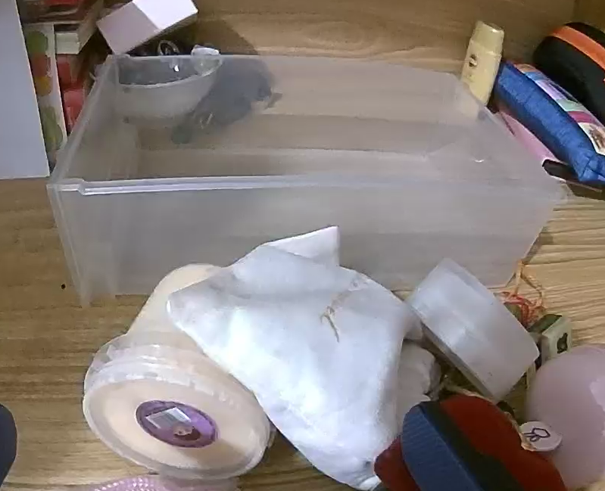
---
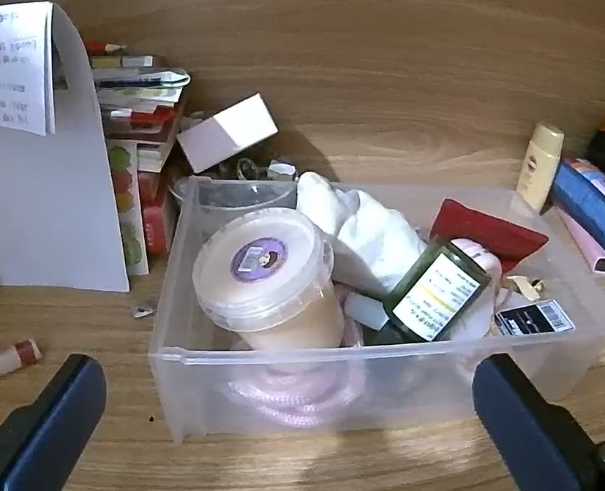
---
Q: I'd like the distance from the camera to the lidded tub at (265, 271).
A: 20.3 centimeters
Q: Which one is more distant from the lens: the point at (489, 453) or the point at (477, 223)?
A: The point at (477, 223)
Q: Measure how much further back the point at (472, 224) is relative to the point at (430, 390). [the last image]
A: 6.6 centimeters
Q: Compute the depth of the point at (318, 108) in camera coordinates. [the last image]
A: 39.9 centimeters
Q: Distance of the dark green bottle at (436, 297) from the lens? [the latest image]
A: 22.6 centimeters
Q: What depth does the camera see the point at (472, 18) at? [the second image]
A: 36.4 centimeters
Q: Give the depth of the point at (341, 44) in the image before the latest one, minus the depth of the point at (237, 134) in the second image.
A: 8.9 centimeters
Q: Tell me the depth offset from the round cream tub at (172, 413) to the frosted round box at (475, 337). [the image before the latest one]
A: 3.3 centimeters
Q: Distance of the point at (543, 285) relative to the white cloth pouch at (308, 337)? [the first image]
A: 22.3 centimeters
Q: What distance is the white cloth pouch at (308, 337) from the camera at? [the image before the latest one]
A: 12.9 centimeters
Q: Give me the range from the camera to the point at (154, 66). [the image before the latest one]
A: 27.1 centimeters
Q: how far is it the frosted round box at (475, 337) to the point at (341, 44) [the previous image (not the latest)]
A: 33.3 centimeters
